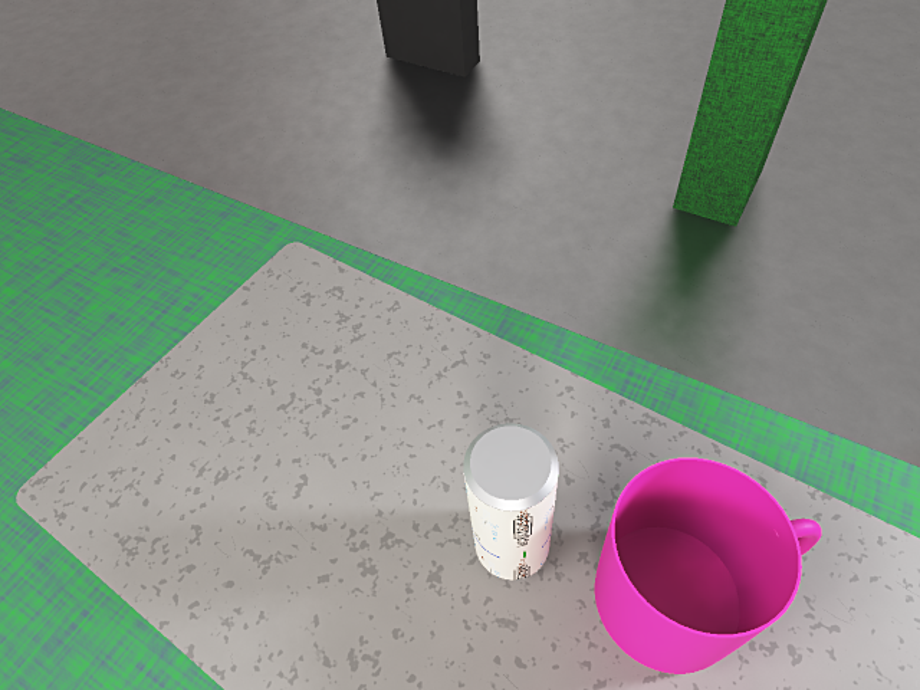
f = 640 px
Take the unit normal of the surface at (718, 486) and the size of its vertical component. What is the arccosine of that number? 90 degrees
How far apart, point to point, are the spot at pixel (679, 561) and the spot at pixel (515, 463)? 17.1 cm
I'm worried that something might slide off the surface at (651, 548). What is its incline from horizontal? 0 degrees
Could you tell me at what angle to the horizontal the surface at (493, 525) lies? 90 degrees
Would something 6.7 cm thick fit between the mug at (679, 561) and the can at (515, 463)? no
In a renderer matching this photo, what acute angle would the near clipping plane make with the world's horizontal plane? 37 degrees
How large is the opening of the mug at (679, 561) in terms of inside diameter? 9.5 cm
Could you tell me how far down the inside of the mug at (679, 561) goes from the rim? 10.5 cm
